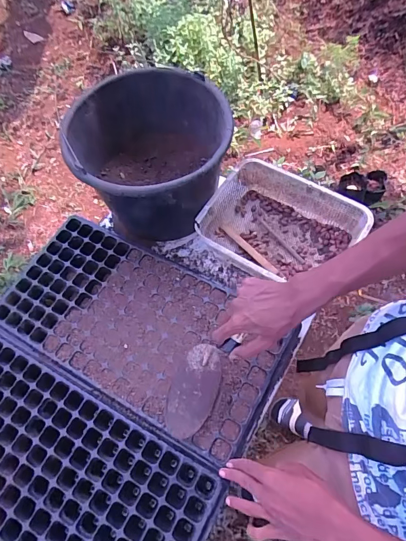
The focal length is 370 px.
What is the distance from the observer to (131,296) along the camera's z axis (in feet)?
2.31

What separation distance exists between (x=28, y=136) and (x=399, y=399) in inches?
89.26

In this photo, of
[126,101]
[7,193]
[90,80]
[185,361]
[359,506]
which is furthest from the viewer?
[90,80]

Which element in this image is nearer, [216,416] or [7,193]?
[216,416]

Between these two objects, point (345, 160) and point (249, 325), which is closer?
point (249, 325)

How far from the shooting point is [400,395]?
38.5cm

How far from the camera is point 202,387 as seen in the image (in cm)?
57.7

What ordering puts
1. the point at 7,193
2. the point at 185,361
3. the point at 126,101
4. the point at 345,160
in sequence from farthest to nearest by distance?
the point at 7,193 → the point at 345,160 → the point at 126,101 → the point at 185,361

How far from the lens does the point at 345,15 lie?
2.26 m

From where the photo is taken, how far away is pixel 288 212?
796mm

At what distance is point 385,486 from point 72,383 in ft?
1.60

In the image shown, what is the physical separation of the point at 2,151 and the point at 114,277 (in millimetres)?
1721

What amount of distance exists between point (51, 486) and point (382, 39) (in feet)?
8.37

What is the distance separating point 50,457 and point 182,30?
205.4cm

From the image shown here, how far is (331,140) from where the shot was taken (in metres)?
1.72

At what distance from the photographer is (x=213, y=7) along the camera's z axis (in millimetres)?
2060

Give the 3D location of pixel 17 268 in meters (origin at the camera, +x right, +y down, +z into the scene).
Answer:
(-0.780, -0.007, 1.564)

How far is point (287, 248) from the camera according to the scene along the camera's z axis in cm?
76.1

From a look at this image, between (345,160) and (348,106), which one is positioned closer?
(345,160)

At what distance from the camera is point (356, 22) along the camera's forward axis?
2.20 metres

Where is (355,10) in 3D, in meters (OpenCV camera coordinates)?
(0.906, -1.547, 2.211)

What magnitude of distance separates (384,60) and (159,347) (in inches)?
87.47

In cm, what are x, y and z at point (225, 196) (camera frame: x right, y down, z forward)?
(4.8, -15.6, 78.4)
